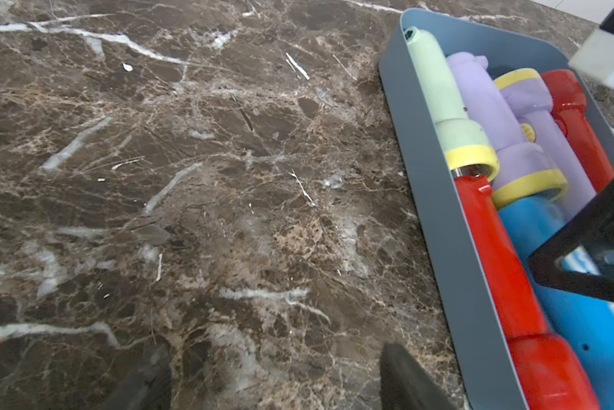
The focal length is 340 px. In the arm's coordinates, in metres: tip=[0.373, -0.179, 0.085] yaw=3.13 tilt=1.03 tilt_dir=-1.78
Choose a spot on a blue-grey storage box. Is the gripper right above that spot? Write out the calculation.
Blue-grey storage box: at (499, 408)
Spot straight below the gripper: (225, 373)
Error right in the picture ≈ 0.128 m
Error up in the picture ≈ -0.014 m
Picture right, in the arm's axes = (cos(yaw), sin(yaw)) = (cos(3.13), sin(3.13)) = (-1.000, 0.012)
Picture up, in the arm's axes = (-sin(yaw), cos(yaw)) = (-0.012, -1.000)
Move = error right × picture right + error up × picture up = 0.128 × (-1.000, 0.012) + (-0.014) × (-0.012, -1.000) = (-0.128, 0.016) m
Target = tip + move = (0.373, -0.179) + (-0.128, 0.016) = (0.245, -0.163) m
Distance to move = √((-0.128)² + 0.016²) = 0.129 m
Lined up (within 0.02 m)? 0.129 ≥ 0.02, so no
